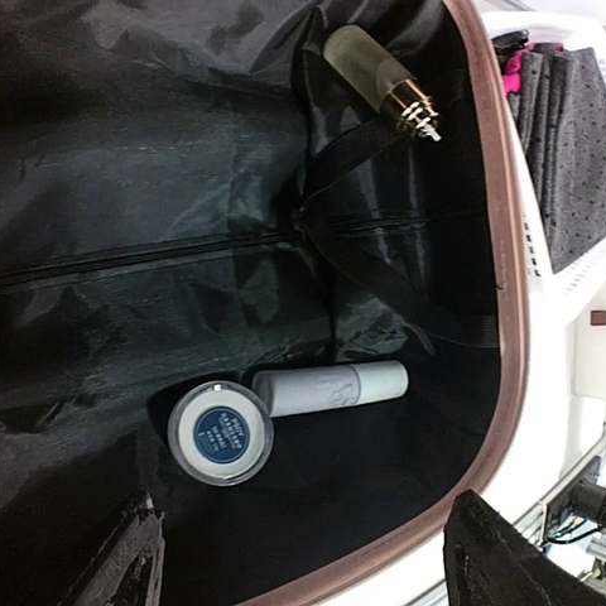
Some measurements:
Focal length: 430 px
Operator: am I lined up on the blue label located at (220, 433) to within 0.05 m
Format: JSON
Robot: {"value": false}
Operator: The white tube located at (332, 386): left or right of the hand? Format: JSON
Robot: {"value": "right"}
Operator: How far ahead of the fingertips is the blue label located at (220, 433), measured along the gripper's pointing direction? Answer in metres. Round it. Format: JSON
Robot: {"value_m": 0.13}
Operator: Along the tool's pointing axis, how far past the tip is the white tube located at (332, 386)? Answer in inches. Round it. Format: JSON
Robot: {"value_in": 7}
